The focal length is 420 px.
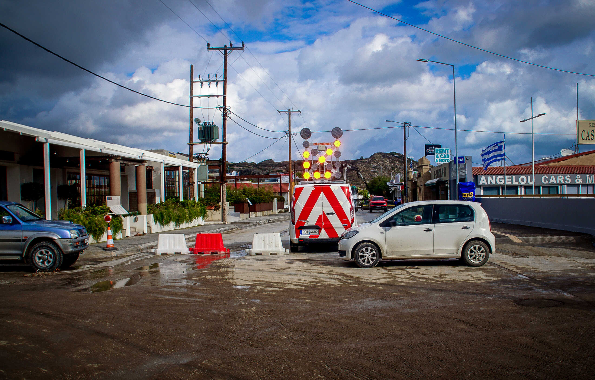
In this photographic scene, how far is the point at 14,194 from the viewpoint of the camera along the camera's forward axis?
56.3 ft

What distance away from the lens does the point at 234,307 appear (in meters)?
6.35

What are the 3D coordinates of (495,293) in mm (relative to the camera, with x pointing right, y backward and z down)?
(3251, -6859, 1701)

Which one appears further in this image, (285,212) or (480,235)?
(285,212)

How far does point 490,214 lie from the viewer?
26.8 meters

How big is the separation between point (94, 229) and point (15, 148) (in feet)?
17.3

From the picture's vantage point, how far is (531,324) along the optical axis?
5.20m

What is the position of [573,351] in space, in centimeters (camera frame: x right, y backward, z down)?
(286, -433, 167)

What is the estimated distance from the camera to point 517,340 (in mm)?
4676

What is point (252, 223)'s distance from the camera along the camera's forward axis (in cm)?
3059

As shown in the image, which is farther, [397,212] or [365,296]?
[397,212]

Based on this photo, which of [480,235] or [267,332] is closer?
[267,332]

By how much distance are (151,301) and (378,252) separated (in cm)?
518

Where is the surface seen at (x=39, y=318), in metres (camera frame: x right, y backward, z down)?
(-3.64, -5.91, 1.81)

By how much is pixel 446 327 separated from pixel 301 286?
3129 mm

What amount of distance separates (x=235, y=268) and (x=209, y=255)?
2.89 meters

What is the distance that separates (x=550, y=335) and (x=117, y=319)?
216 inches

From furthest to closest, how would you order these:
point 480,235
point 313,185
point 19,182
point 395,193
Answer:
1. point 395,193
2. point 19,182
3. point 313,185
4. point 480,235

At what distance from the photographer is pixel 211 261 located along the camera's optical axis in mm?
11320

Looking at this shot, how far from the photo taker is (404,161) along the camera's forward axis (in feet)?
159

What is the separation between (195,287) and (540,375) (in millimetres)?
5797

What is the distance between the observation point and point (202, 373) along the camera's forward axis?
13.0 ft

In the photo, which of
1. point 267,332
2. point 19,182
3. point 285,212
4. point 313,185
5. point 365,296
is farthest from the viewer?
point 285,212
